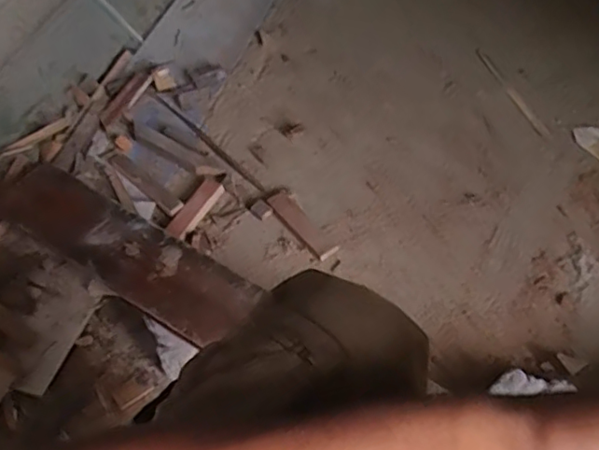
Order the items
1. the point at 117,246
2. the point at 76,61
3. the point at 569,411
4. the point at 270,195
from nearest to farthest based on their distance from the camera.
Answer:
1. the point at 569,411
2. the point at 117,246
3. the point at 270,195
4. the point at 76,61

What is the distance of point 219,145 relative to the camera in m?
1.101

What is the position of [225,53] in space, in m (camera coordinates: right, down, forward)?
(-0.156, -0.360, 1.229)

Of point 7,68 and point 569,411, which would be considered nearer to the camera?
point 569,411

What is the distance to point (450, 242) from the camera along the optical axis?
0.934m

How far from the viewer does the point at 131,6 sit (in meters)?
1.308

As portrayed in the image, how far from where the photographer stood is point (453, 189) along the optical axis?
1004mm

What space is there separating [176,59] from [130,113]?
0.182 m

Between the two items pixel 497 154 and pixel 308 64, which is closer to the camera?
pixel 497 154

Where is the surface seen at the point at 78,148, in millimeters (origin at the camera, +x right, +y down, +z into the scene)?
(-402, -138, 1066)

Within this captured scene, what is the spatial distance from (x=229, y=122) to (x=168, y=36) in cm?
31.0

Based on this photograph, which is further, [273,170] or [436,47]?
[436,47]

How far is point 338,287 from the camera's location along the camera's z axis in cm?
39.7

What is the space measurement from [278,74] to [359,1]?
329mm

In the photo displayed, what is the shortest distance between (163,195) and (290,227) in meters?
0.228

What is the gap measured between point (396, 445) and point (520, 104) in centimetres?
99.3

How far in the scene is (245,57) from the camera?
1.230 meters

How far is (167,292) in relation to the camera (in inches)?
31.10

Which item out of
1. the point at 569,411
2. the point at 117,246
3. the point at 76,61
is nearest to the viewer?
the point at 569,411

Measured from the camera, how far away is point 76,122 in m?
1.096

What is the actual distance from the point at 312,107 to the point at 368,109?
0.110 metres

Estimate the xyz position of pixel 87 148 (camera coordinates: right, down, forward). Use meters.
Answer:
(-0.389, -0.139, 1.073)

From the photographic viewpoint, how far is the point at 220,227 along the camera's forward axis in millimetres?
967
